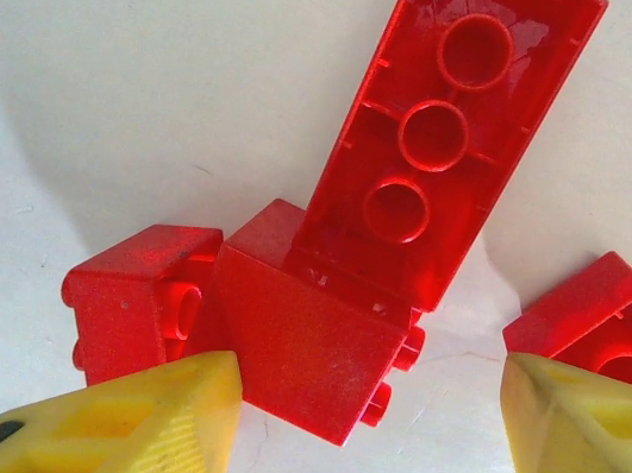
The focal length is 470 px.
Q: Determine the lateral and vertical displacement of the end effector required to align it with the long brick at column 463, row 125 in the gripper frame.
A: Right 1.6 centimeters, up 4.8 centimeters.
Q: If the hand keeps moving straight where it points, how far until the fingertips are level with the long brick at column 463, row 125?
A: 1.3 centimeters.
